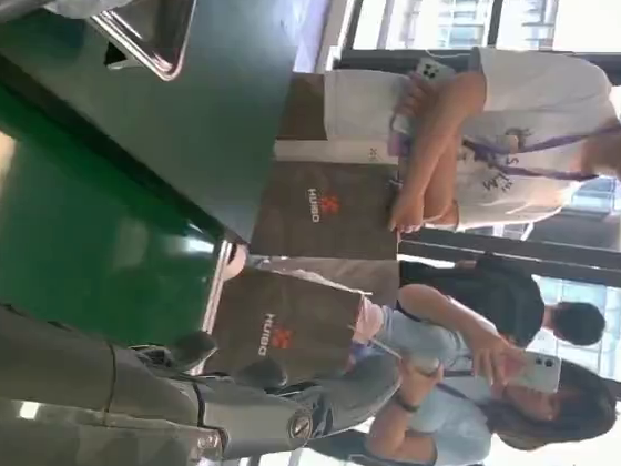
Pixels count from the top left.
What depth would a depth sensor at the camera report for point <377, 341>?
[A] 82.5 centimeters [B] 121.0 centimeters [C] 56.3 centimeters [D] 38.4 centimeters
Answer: [A]
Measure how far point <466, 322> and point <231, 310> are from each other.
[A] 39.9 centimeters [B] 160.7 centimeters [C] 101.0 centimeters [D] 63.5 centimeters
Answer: [A]
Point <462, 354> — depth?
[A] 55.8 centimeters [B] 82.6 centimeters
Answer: [B]
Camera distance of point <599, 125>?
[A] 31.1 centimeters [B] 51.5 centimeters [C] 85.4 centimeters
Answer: [C]
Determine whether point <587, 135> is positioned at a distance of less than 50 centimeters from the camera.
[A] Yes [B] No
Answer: [B]
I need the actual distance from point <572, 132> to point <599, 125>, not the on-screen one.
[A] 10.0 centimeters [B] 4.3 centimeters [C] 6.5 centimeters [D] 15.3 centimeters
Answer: [B]
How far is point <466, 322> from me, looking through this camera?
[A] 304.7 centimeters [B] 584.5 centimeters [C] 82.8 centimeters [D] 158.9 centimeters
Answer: [C]
